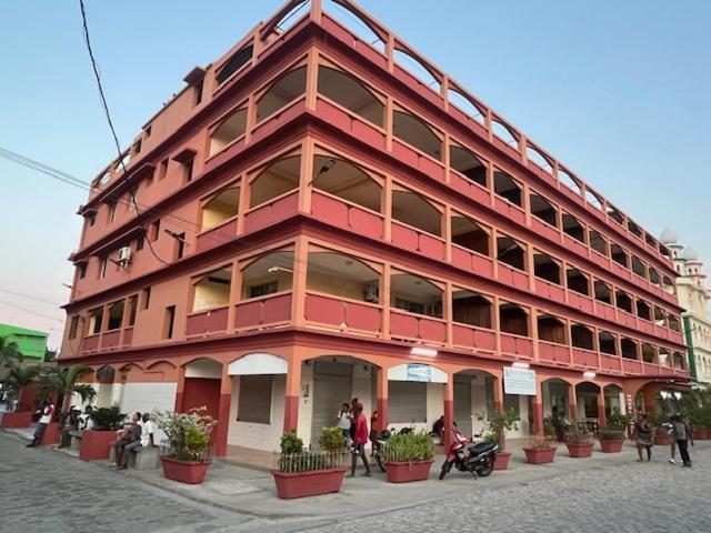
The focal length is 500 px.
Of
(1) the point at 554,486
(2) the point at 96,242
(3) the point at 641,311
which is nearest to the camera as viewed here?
(1) the point at 554,486

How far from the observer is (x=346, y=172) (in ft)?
59.7

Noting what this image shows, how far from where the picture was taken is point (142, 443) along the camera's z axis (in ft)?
49.9

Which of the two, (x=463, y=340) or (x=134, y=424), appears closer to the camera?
(x=134, y=424)

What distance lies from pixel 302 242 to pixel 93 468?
893 centimetres

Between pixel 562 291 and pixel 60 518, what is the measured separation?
2439 centimetres

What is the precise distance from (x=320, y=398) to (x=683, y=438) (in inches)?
493

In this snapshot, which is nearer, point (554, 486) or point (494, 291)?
point (554, 486)

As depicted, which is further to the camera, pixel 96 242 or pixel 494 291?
pixel 96 242

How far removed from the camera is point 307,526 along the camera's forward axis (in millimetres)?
8273

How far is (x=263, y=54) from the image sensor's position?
1789cm

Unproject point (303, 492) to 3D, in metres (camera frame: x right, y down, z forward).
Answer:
(-1.11, 4.85, 10.63)

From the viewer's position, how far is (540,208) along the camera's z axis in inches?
1142

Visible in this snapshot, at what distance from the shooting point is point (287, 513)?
29.9ft

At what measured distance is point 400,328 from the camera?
16.8m

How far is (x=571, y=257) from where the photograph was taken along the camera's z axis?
2827 centimetres

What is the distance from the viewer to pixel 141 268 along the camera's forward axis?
78.3 feet

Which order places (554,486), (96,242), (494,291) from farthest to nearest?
(96,242) → (494,291) → (554,486)

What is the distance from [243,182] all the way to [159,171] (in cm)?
931

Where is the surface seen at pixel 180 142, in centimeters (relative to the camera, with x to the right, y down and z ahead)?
(-828, -586, 2347)

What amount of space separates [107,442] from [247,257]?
7448 mm

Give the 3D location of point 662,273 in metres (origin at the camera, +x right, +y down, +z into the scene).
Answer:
(25.60, 0.60, 41.34)

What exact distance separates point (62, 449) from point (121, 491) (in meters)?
9.03
